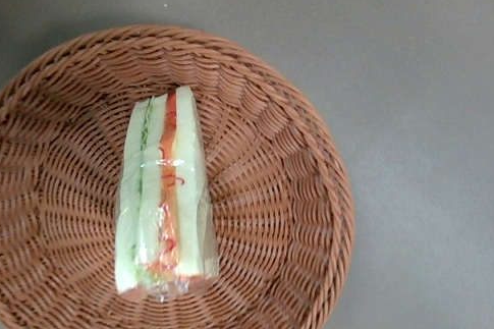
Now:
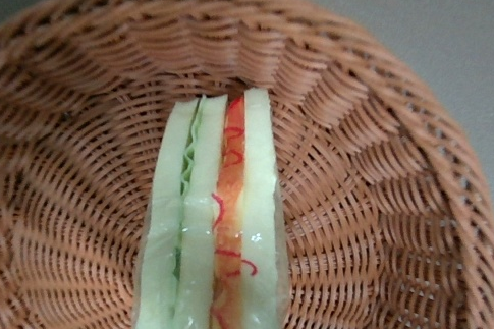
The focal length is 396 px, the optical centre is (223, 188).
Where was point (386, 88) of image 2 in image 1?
[252, 73]
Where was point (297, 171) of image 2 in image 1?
[221, 137]
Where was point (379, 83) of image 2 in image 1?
[247, 71]
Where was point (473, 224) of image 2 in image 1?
[325, 150]
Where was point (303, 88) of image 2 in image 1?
[212, 82]
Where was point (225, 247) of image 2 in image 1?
[166, 173]
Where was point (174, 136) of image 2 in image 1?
[136, 121]
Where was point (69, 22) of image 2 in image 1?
[65, 61]
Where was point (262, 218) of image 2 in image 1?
[187, 154]
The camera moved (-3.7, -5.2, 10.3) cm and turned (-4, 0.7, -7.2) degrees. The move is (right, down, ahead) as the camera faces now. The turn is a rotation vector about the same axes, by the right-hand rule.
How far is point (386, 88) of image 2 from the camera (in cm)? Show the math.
Same point in image 1: (252, 73)
Lens distortion: small
Without the rotation = (252, 73) rotated by (4, -0.7, 7.2) degrees = (264, 47)
Shift in x = 264 - 386 = -122 px
Pixels from centre = 264 - 223 = 41 px
Depth = (focal length * move right - pixels from centre * move ahead) / shift = (396 * (-3.7) - 41 * 10.3) / (-122) = (-1465.2 - 422.3) / (-122) = -1887.5 / (-122) = 15.5 cm
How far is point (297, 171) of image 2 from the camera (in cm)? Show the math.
Same point in image 1: (221, 137)
Lens distortion: small
Without the rotation = (221, 137) rotated by (4, -0.7, 7.2) degrees = (224, 109)
Shift in x = 224 - 297 = -73 px
Pixels from centre = 224 - 223 = 1 px
Depth = (focal length * move right - pixels from centre * move ahead) / shift = (396 * (-3.7) - 1 * 10.3) / (-73) = (-1465.2 - 10.3) / (-73) = -1475.5 / (-73) = 20.2 cm
